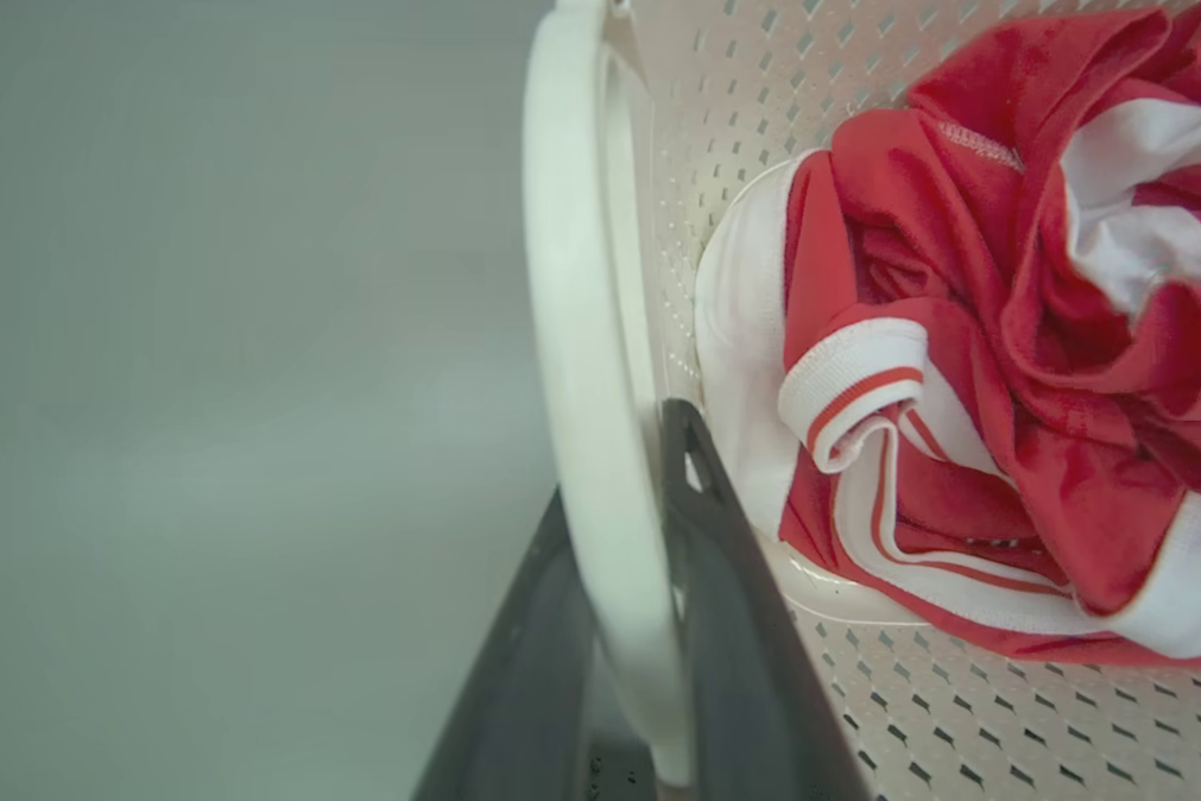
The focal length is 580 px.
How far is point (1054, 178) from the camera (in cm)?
15.7
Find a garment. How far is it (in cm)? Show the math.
Pixel: (1056, 285)
Edge pixels: (1046, 19), (1046, 656)
Apparent size = 656 − 19 = 637 px
Real size ≈ 19.1 cm
Depth = focal length × real size ÷ apparent size = 580 × 19.1 ÷ 637 = 17.4 cm
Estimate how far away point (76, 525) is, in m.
0.334
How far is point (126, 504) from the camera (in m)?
0.336
